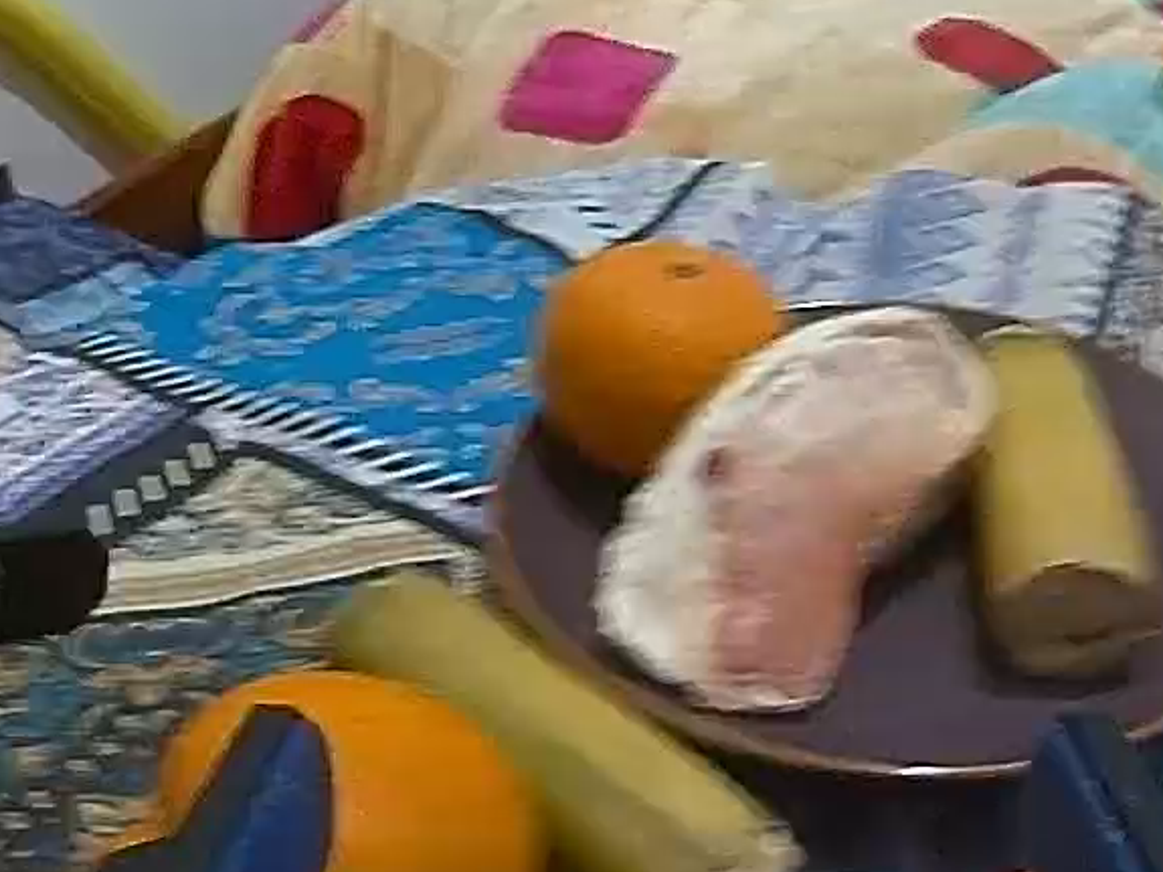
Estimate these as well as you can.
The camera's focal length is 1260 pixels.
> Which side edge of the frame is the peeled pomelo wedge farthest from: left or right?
left
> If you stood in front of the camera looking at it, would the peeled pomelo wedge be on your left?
yes
